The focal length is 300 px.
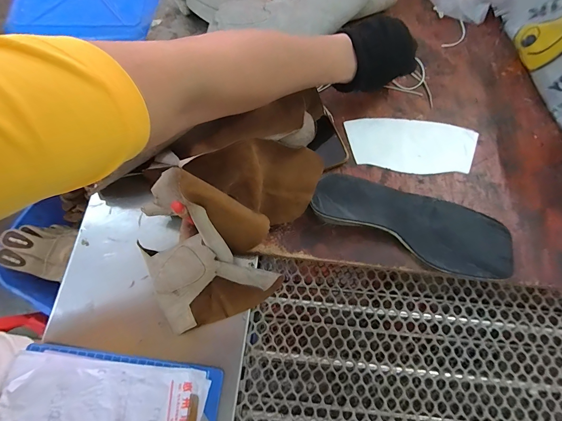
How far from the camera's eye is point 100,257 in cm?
37.9

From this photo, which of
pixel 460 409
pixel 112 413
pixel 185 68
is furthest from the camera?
pixel 460 409

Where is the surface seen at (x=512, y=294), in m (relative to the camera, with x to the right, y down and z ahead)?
(0.303, 0.111, 0.394)

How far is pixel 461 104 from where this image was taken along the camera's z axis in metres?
0.431

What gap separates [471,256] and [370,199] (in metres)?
0.136

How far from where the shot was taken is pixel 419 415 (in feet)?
1.144

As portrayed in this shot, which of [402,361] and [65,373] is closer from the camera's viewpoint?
[65,373]

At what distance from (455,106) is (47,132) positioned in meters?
0.477

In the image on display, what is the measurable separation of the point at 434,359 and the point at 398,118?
1.045ft

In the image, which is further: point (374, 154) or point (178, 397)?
point (374, 154)

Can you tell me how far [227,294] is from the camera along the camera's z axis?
14.17 inches

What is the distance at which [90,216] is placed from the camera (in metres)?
0.398

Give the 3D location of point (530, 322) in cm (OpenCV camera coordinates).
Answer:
(31.7, 14.2, 38.1)

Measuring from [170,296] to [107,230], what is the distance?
0.431 ft

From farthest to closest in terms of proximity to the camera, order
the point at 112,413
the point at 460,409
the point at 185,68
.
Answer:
1. the point at 460,409
2. the point at 112,413
3. the point at 185,68

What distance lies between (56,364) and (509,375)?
1.719 feet

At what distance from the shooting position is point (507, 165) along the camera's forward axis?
0.402m

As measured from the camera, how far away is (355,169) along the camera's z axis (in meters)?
0.396

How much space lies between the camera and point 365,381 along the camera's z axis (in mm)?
360

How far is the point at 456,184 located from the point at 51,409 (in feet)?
1.760

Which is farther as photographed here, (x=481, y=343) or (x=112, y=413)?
(x=481, y=343)

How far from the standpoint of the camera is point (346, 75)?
0.341 m

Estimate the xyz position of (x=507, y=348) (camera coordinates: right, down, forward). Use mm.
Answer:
(280, 171, 371)
